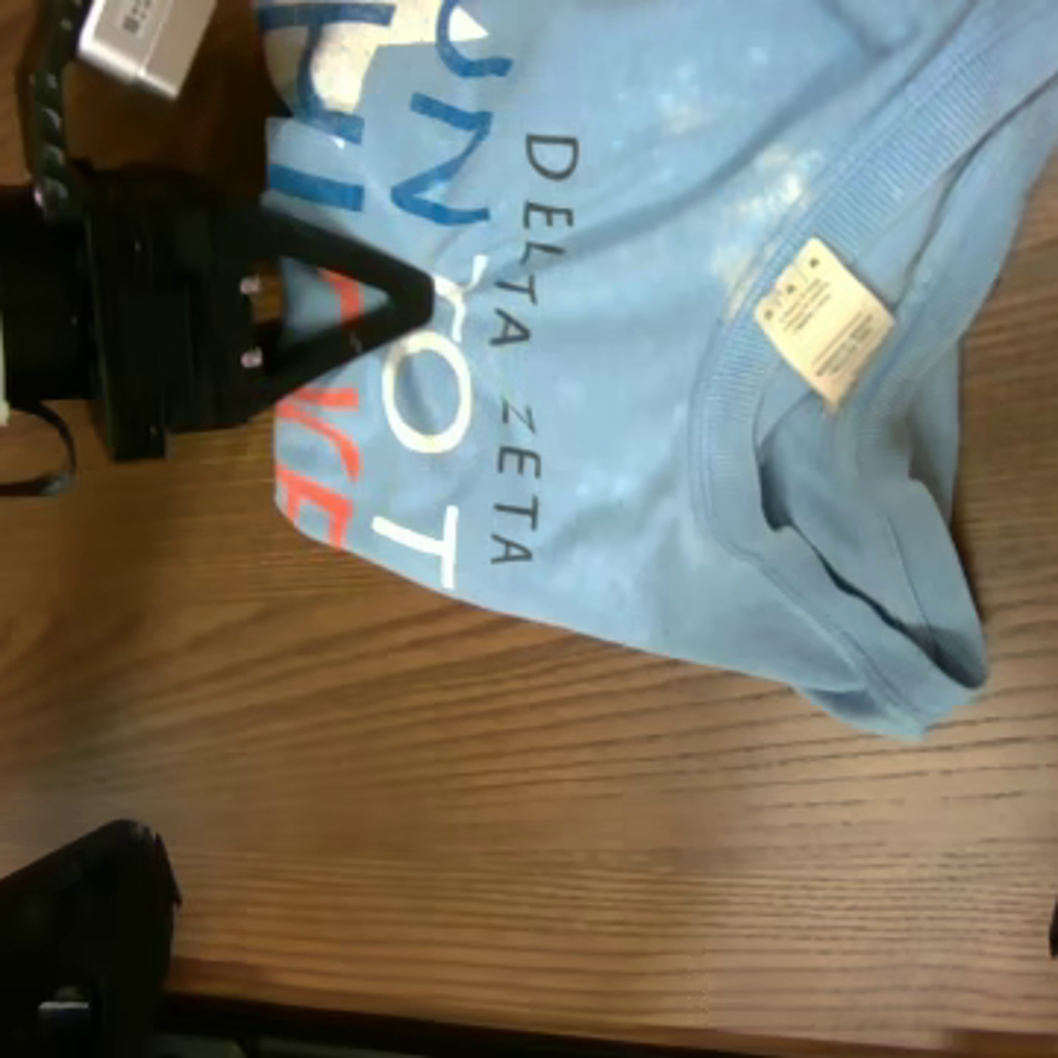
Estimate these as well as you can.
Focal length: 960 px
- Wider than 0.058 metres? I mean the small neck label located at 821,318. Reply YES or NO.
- NO
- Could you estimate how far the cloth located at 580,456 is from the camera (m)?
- 0.302 metres
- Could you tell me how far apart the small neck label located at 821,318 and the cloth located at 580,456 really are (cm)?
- 8.5 centimetres
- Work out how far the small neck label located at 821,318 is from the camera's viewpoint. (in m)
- 0.271 metres
